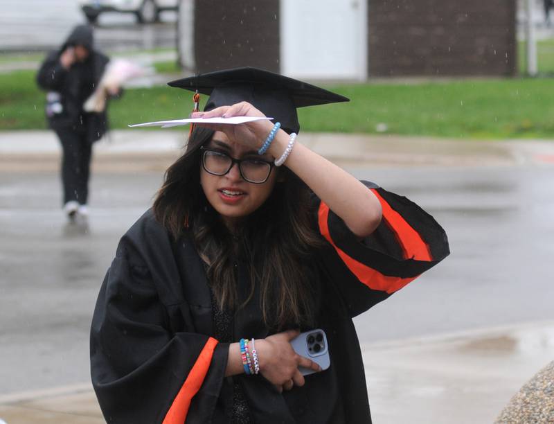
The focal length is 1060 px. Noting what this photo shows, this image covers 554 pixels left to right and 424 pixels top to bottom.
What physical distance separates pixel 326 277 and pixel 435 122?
14.0 m

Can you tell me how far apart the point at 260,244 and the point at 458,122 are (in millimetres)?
14137

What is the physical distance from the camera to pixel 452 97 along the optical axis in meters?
18.5

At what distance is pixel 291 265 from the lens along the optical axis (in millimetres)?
2705

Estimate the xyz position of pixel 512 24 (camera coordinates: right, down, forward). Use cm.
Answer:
(470, -374, 2123)

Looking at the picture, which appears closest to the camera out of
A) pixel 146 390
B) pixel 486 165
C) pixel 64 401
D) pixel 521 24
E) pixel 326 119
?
pixel 146 390

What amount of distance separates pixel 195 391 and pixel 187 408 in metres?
0.05

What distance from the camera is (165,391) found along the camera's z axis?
2.59m

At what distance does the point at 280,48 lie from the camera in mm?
21578

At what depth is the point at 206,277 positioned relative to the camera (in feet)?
8.71

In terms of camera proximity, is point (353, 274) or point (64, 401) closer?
point (353, 274)

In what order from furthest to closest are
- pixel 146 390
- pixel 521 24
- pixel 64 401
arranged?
pixel 521 24
pixel 64 401
pixel 146 390

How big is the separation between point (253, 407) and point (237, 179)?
22.2 inches

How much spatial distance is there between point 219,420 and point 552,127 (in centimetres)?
1421

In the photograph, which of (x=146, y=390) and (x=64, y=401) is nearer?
(x=146, y=390)

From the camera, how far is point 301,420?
2.65 m

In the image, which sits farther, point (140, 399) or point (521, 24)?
point (521, 24)

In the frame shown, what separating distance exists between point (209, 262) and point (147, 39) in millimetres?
29117

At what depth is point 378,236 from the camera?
2680 mm

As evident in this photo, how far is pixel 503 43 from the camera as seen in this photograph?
21375mm

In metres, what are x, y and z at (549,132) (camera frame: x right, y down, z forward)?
(4.06, -1.18, 15.83)

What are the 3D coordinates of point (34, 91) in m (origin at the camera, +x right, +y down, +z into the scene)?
(-4.39, -2.18, 19.28)

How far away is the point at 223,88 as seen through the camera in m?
2.75
